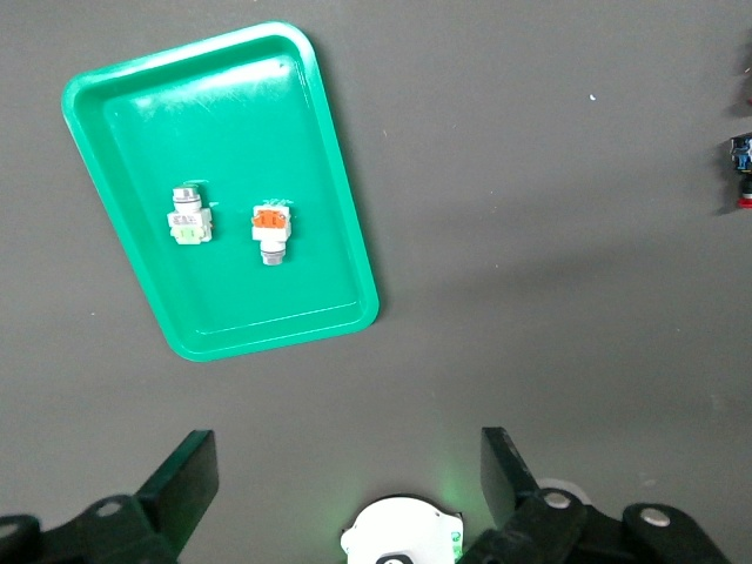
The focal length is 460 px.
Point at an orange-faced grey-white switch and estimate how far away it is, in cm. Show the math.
Position in the image: (272, 230)
Opposite edges: (271, 205), (271, 264)
Size in pixels = 264 − 205 = 59 px
Real size ≈ 6.8 cm
Depth = focal length × real size / size in pixels = 460 × 6.8 / 59 = 53.0 cm
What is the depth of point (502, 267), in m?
0.532
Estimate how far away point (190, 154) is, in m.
0.493
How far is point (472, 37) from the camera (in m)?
0.443
